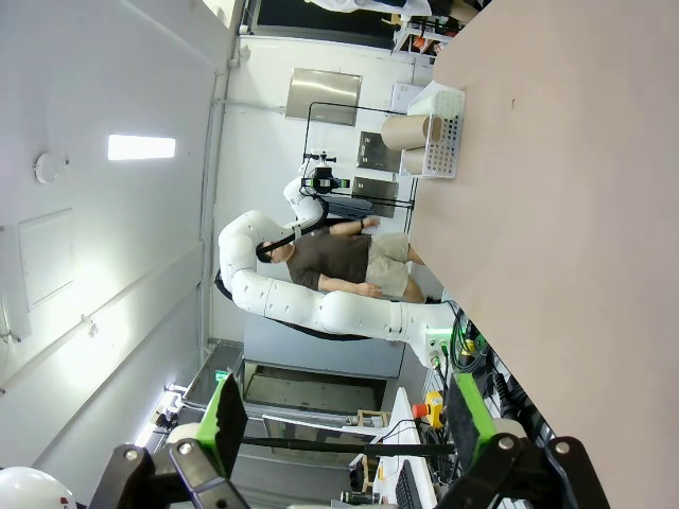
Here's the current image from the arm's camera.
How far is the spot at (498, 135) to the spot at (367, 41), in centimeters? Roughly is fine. 359 centimeters
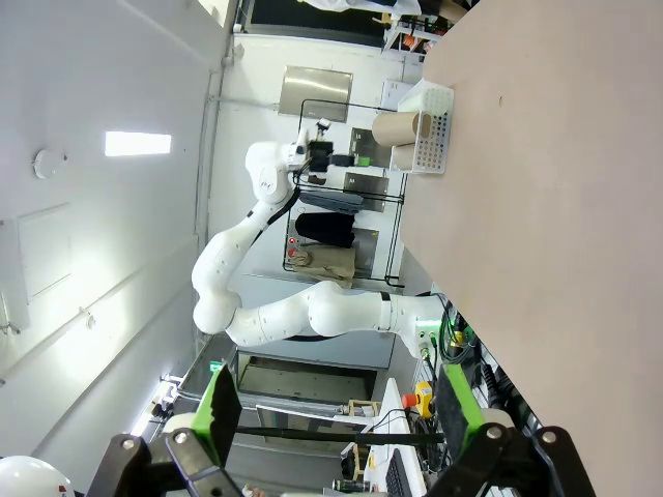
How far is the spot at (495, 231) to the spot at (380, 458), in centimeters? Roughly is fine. 106 centimeters
